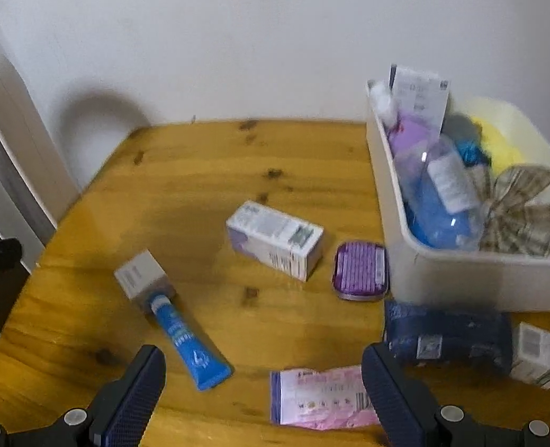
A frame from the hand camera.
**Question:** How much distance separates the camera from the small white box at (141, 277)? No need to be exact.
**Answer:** 274 millimeters

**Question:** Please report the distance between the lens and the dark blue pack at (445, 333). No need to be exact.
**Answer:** 213 millimeters

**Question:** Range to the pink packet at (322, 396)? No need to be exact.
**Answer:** 194 millimeters

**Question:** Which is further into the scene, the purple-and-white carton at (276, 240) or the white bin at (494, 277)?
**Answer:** the purple-and-white carton

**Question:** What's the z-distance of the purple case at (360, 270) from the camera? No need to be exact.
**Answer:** 275 millimeters

